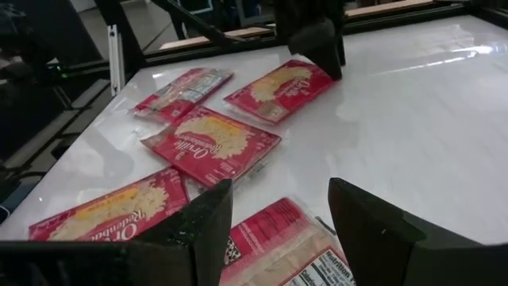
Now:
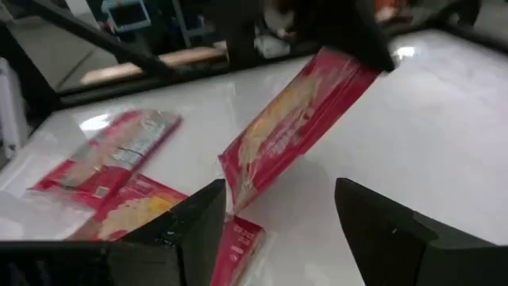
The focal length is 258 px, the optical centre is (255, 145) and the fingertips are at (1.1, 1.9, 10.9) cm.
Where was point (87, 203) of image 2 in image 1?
[166, 118]
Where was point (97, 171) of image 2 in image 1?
[172, 101]
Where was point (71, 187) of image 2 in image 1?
[156, 109]
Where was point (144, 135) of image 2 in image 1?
[205, 82]
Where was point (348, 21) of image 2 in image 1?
out of view
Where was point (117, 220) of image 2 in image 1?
[186, 127]
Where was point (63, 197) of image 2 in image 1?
[150, 115]
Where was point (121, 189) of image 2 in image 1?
[188, 112]
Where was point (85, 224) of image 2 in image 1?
[165, 128]
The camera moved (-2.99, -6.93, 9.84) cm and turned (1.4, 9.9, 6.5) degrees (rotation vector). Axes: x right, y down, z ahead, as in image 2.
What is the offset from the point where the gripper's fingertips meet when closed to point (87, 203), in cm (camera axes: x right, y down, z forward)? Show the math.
In image 1: (166, 118)
Lens distortion: small
With the camera's turn undone = (166, 118) rotated by (-1.4, -9.9, -6.5) degrees = (110, 136)
Shift in y = 136 - 203 = -67 px
Pixels from centre = 136 - 145 = -9 px
Depth = (focal length * move down - pixels from centre * move ahead) / shift = (258 * (-6.93) - (-9) * 9.84) / (-67) = (-1787.94 - (-88.56)) / (-67) = -1699.38 / (-67) = 25.4 cm
Right of the camera ~ -16.7 cm
Down from the camera ~ 5.8 cm
From the fingertips = (right, down, depth) - fingertips = (-16.7, 5.8, 25.4) - (1.1, 1.9, 10.9) = (-17.8, 3.9, 14.5) cm
Would closing now pinch that exact spot? no
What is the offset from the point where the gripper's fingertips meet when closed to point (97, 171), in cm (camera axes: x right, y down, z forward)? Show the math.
In image 1: (172, 101)
Lens distortion: small
With the camera's turn undone = (172, 101) rotated by (-1.4, -9.9, -6.5) degrees = (115, 117)
Shift in y = 117 - 171 = -54 px
Pixels from centre = 117 - 145 = -28 px
Depth = (focal length * move down - pixels from centre * move ahead) / shift = (258 * (-6.93) - (-28) * 9.84) / (-54) = (-1787.94 - (-275.52)) / (-54) = -1512.42 / (-54) = 28.0 cm
Right of the camera ~ -17.3 cm
Down from the camera ~ 2.8 cm
From the fingertips = (right, down, depth) - fingertips = (-17.3, 2.8, 28.0) - (1.1, 1.9, 10.9) = (-18.4, 0.9, 17.1) cm
Would closing now pinch that exact spot? no
